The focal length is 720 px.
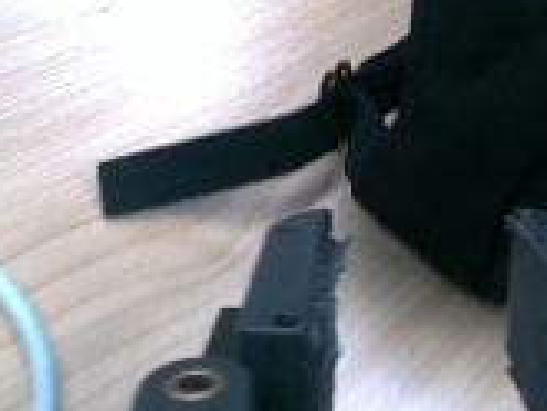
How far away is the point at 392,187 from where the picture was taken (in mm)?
191

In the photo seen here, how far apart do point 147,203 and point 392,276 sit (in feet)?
0.246

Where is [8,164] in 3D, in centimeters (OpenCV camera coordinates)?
(-8.0, -1.2, 22.9)

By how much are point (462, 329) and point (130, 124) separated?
0.124 metres

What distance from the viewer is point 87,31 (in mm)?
272

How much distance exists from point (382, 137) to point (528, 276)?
109 mm

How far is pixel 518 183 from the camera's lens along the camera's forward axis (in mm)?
170

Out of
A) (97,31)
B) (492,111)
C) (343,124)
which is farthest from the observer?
(97,31)

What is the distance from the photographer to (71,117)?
242mm

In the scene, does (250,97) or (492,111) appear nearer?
(492,111)

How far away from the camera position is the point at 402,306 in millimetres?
192

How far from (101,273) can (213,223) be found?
0.112ft

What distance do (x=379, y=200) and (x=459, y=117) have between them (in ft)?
0.115

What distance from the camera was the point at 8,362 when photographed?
0.184m

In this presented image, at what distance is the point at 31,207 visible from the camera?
8.55 inches

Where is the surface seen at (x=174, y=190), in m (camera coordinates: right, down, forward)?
(-0.029, -0.004, 0.216)

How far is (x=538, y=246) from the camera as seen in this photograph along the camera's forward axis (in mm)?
90

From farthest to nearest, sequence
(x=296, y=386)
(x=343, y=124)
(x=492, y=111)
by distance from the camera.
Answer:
(x=343, y=124) → (x=492, y=111) → (x=296, y=386)

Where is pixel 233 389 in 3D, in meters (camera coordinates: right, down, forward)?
(-0.004, 0.018, 0.071)

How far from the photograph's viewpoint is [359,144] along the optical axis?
209 millimetres

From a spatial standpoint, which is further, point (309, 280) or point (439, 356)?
point (439, 356)

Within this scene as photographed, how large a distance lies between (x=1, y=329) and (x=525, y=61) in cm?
14.5

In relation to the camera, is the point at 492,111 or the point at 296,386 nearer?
the point at 296,386
